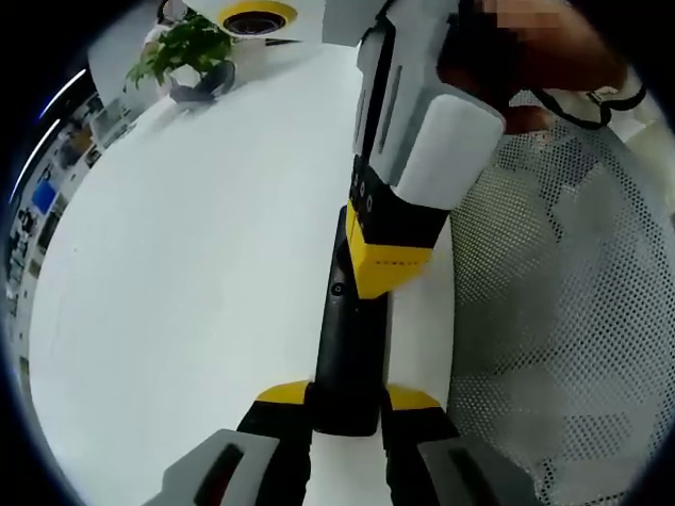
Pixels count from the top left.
From where this photo was taken, how far away is pixel (228, 423)? About 108 millimeters.
The long black remote near (346, 348) is how far from pixel (180, 390)? Close to 135 millimeters.
I want to know how far the white table near (190, 275) is from the camera. Close to 162 millimeters.
Quick one: depth of pixel (434, 368)? Somewhere near 124 millimeters.
What is the distance between the camera and pixel (180, 390)? 117 millimeters.
Which has the larger depth value, the long black remote near (346, 348) or pixel (359, 134)? The long black remote near (346, 348) is further.
For pixel (190, 368) and pixel (165, 218), whose distance to the camera is larger? That's pixel (165, 218).
Compute the norm of the vector from the white table near (190, 275) to pixel (165, 218). 95 millimeters
